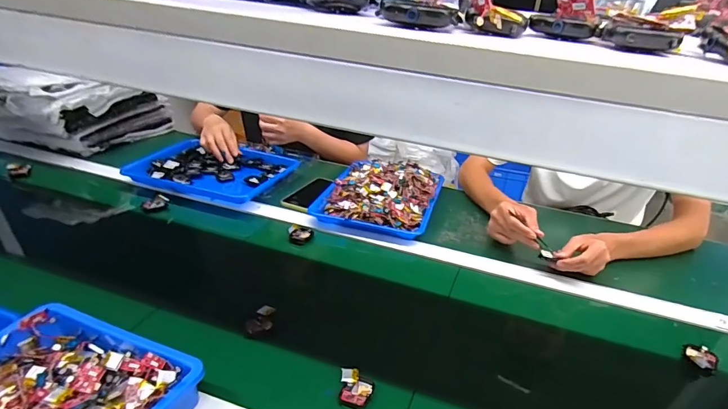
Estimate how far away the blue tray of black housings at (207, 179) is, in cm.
97.3
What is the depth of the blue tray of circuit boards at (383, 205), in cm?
91.7
